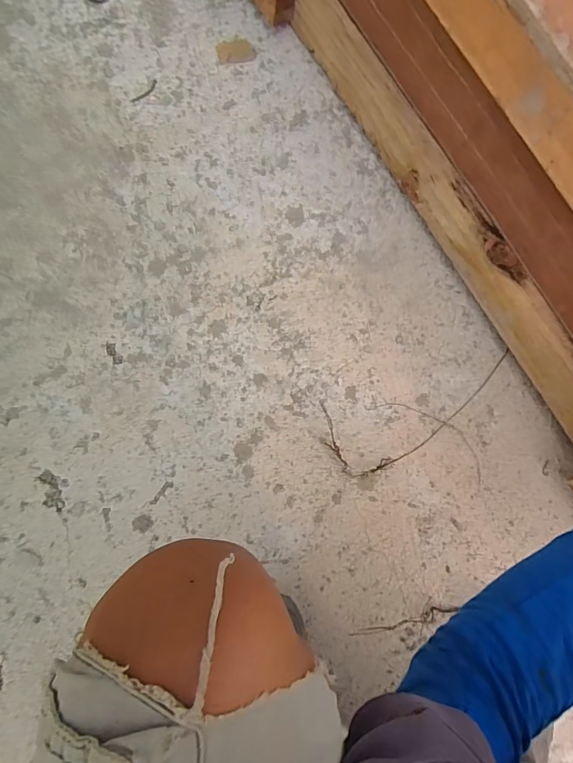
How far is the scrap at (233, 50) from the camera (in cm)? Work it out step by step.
Opposite edges: (217, 56), (254, 48)
Actual size ≈ 5.8 cm
Size in pixels = √((254 - 217)² + (56 - 48)²) = 38 px
Focal length ≈ 410 px
Depth = focal length × actual size / size in pixels = 410 × 5.8 / 38 = 62.6 cm
